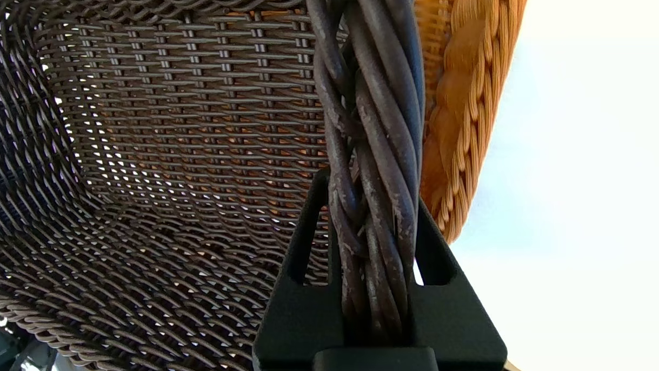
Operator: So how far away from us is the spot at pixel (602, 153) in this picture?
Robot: I'd say 24.2 centimetres.
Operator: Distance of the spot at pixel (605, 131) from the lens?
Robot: The spot at pixel (605, 131) sits about 23.7 centimetres away.
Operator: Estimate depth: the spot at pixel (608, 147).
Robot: The camera is 23.9 centimetres from the spot at pixel (608, 147).
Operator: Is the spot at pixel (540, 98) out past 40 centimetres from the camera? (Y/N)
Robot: N
